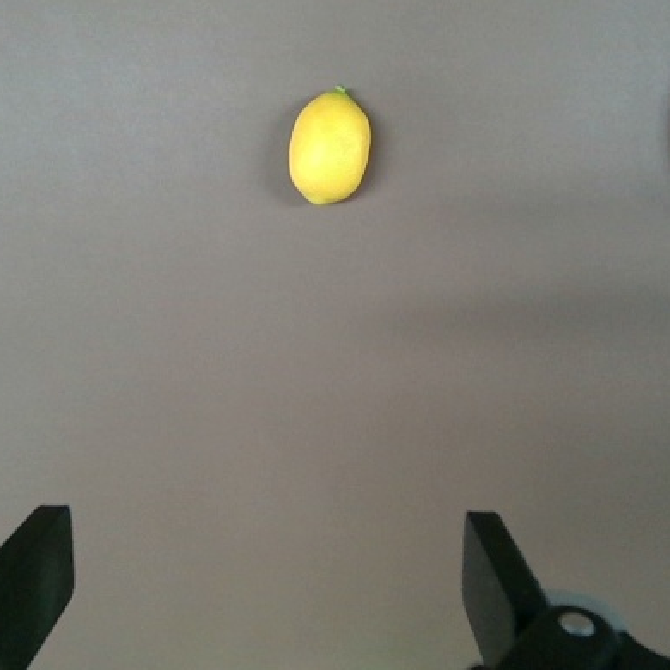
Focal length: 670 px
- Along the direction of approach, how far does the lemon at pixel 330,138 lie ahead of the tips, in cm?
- I'd say 35.0 cm.
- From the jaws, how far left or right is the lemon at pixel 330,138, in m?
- About 0.024 m right, I think.
